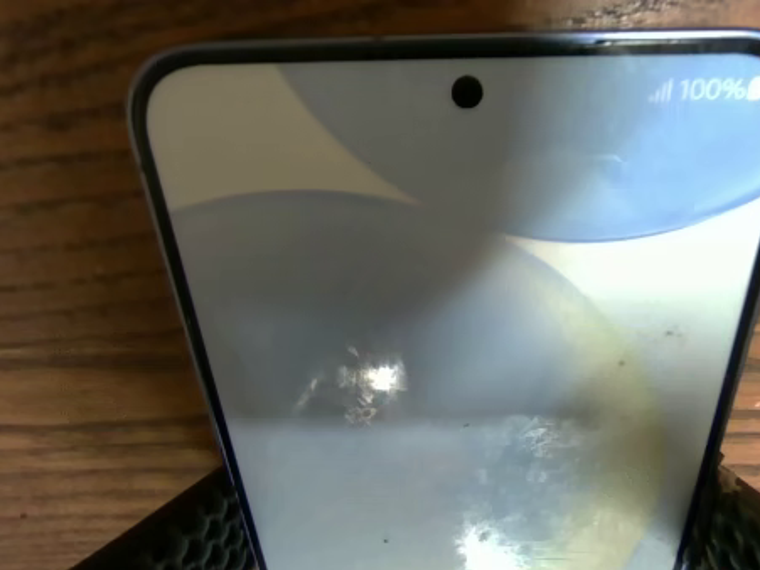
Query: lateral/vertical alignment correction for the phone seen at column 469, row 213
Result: 3 mm to the right, then 54 mm up
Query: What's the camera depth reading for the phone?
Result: 64 mm
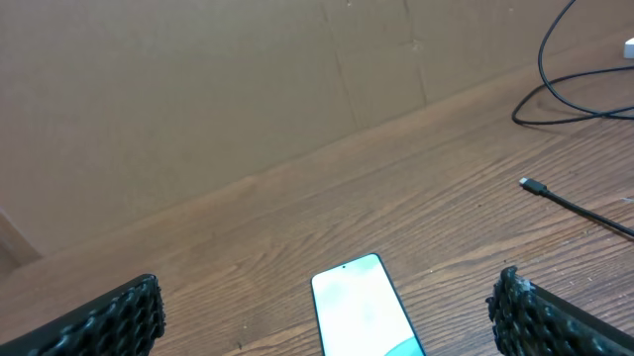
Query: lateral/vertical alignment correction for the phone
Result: 41 mm to the right, then 157 mm down
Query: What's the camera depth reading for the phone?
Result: 266 mm
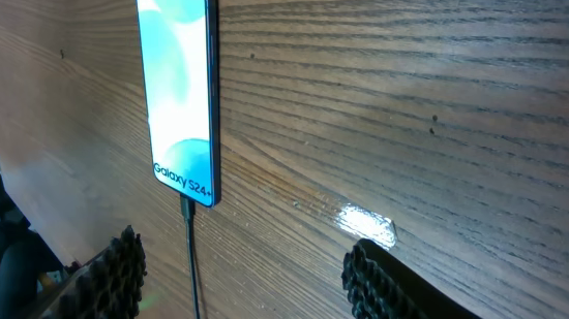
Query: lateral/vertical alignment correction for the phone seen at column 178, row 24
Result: 51 mm to the left, then 44 mm up
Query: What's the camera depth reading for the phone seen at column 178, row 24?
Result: 221 mm
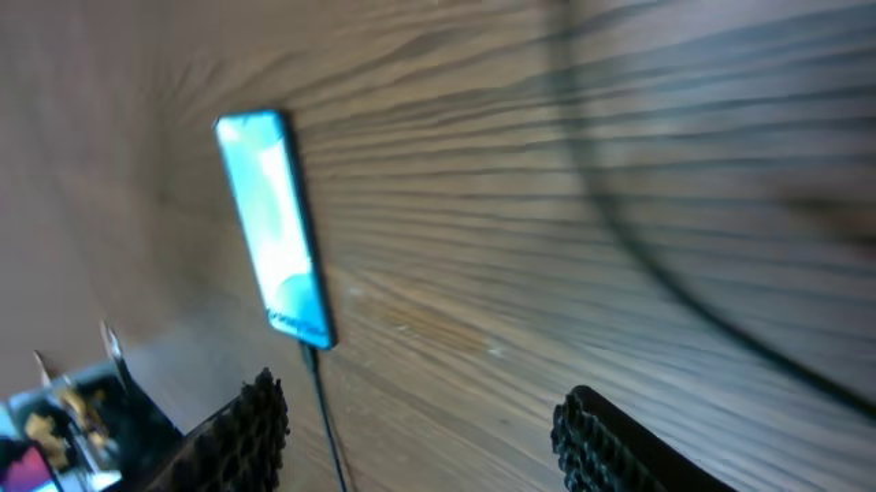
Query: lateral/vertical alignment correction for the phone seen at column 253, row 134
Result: 110 mm to the left, then 20 mm up
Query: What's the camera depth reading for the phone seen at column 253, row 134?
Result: 267 mm
